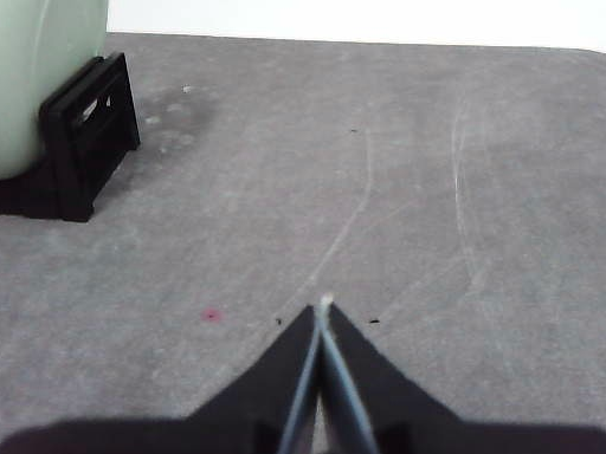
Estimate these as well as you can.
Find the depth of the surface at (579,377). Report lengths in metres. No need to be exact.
0.26
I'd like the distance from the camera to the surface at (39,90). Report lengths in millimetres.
321
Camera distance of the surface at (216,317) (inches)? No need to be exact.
12
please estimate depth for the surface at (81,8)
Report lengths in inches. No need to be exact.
14
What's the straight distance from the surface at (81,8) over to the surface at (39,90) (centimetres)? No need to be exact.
7
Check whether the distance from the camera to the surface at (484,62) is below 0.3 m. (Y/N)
N
